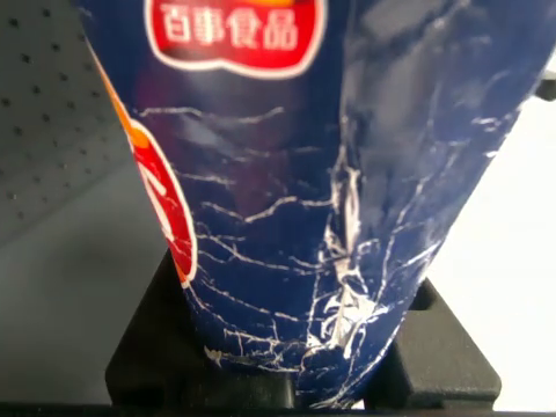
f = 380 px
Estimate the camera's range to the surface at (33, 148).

From where the picture was taken, the surface at (33, 148) is about 302mm away.

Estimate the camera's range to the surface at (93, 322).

From where the picture was taken, the surface at (93, 322) is about 275mm away.

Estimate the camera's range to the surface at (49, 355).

From where the picture was taken, the surface at (49, 355) is about 254mm away.

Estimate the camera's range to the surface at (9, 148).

From where the picture was taken, the surface at (9, 148) is about 283mm away.

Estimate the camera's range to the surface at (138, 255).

From where the picture was taken, the surface at (138, 255) is about 323mm away.

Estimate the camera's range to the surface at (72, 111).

From where the picture was taken, the surface at (72, 111) is about 320mm away.

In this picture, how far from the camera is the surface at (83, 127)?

In this image, the depth of the surface at (83, 127) is roughly 341mm.

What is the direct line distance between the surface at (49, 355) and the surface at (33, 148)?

The 3D distance between the surface at (49, 355) and the surface at (33, 148) comes to 166mm.

